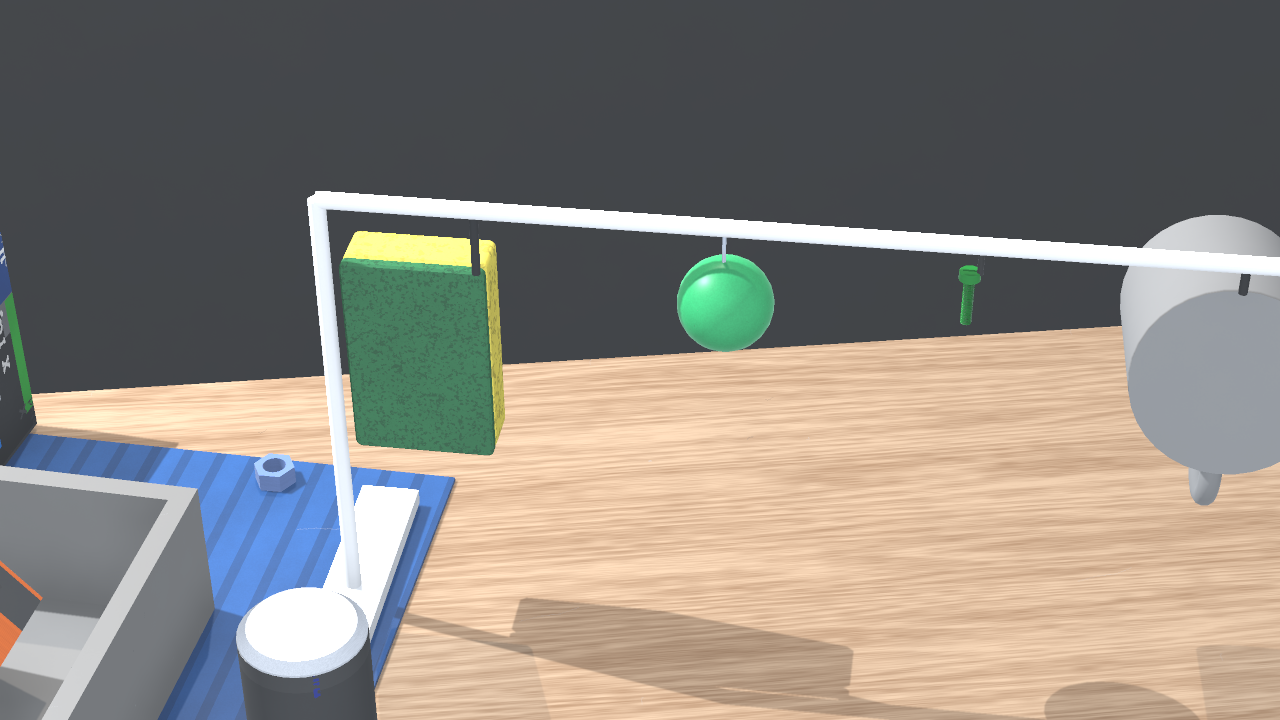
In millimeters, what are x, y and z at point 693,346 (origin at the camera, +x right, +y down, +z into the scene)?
(38, -10, 1625)

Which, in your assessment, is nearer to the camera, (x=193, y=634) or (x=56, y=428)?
(x=193, y=634)

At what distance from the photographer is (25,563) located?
1.124 m

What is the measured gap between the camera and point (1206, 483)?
1.022 m

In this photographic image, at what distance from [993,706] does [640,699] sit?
0.166 metres

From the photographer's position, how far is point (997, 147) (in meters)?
1.558

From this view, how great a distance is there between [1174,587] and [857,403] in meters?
0.215

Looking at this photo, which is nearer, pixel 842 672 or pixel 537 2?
pixel 842 672

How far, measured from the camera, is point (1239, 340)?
0.973 metres

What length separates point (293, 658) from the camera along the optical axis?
0.904 metres

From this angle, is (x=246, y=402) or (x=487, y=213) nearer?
(x=487, y=213)

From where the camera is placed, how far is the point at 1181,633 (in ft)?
3.669

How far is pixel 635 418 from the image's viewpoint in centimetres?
126.6

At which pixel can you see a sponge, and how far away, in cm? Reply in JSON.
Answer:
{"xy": [423, 343], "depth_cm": 103.9}

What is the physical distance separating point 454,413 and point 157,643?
0.569 ft

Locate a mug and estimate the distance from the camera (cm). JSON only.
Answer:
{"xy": [1206, 354], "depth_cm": 97.8}

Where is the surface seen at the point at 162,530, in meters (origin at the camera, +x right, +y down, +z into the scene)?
(-0.222, 0.079, 1.064)

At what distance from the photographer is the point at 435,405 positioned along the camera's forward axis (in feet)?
3.471

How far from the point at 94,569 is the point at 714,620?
0.304m
